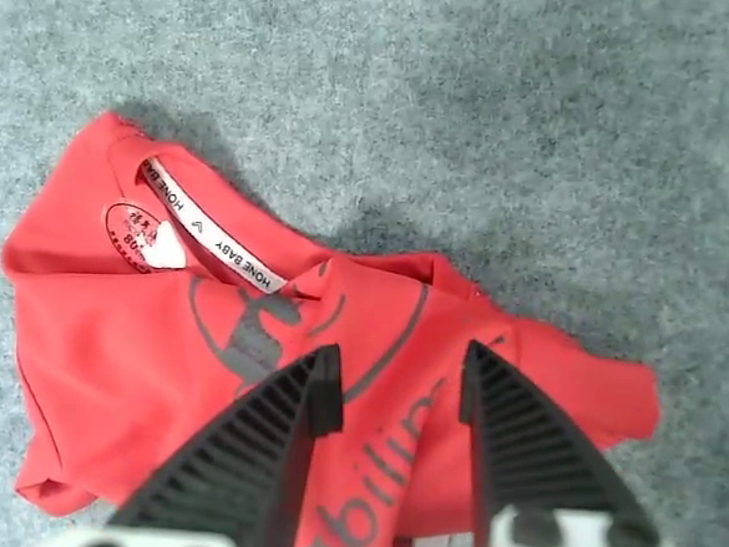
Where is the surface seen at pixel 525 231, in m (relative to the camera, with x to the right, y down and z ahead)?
(0.061, -0.016, 0.211)

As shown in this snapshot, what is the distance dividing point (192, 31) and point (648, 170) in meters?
0.175

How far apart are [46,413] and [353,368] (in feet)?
0.433

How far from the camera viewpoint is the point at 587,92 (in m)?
0.200

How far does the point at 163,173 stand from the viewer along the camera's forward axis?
0.207 metres

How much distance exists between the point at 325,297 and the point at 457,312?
44 millimetres

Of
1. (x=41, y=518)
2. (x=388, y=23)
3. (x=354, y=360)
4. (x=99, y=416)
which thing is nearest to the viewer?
(x=354, y=360)

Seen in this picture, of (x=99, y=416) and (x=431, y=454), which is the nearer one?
(x=431, y=454)

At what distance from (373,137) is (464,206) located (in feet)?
0.140

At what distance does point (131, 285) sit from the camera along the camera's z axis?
0.209 m

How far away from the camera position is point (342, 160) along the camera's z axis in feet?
0.697

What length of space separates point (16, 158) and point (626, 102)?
232 mm

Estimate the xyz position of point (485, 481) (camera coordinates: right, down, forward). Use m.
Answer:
(0.019, 0.032, 0.087)

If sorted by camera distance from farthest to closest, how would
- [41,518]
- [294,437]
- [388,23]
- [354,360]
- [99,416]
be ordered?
[41,518] → [99,416] → [388,23] → [354,360] → [294,437]

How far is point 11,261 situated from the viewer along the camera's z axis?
21.2 centimetres

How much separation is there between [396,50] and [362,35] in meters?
0.014

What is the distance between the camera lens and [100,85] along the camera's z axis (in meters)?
0.215

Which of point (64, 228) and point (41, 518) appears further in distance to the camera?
point (41, 518)

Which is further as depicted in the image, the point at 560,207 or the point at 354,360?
the point at 560,207

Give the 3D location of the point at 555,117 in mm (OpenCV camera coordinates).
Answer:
(69, -57, 203)

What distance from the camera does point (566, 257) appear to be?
211 mm

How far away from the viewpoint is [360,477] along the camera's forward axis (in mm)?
153

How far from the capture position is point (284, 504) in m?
0.094
